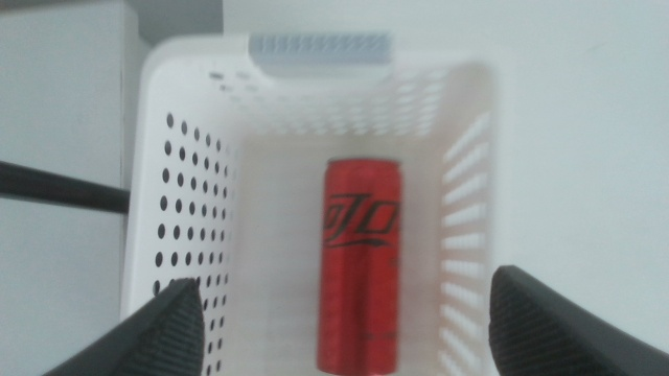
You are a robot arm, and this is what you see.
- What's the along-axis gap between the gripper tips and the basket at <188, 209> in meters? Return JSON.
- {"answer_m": 0.169}
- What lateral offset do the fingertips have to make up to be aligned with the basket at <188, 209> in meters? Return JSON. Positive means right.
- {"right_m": -0.094}
